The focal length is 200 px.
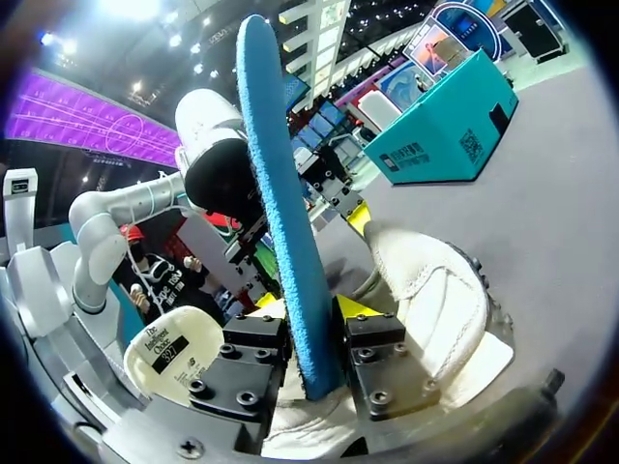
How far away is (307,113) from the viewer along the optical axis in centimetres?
709.1

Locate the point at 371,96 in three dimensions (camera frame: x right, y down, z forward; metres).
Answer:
(2.134, -4.646, 6.314)

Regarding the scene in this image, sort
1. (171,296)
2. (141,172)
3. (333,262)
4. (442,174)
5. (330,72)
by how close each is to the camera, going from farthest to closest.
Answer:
(330,72) > (141,172) > (171,296) > (333,262) > (442,174)

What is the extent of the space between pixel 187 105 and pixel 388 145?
39.9cm

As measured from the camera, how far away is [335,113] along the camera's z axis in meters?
7.036

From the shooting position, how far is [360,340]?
0.226 feet

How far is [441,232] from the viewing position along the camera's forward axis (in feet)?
0.775

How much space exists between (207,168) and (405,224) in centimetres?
31.8

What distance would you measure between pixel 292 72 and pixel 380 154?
7.841 m

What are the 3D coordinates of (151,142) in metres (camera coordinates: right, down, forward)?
(-5.179, -2.541, 4.636)

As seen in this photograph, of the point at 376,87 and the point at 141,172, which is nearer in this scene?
the point at 141,172

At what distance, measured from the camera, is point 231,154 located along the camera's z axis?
145 mm

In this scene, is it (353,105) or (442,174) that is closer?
(442,174)

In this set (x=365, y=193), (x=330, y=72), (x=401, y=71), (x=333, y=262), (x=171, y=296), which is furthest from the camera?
(x=330, y=72)

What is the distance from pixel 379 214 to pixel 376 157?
15.9cm

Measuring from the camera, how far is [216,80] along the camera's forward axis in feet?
15.650

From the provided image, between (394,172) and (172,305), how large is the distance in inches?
53.22

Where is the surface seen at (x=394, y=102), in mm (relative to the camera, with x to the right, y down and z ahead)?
(2914, -4339, 6135)

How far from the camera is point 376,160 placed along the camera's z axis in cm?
54.5

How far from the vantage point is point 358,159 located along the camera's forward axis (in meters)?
7.446

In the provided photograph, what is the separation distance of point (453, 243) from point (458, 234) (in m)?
0.014

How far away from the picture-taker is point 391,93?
6.042 meters

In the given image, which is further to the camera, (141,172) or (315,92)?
(315,92)
